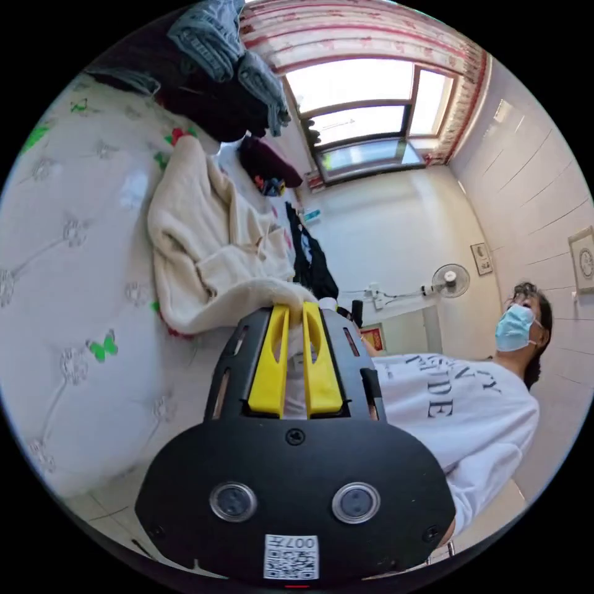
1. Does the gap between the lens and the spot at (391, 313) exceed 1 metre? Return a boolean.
True
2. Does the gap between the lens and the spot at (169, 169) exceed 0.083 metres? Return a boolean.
True
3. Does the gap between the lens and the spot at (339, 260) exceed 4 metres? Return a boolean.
False
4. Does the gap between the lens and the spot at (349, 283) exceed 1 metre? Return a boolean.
True
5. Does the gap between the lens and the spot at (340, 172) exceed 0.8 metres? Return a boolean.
True
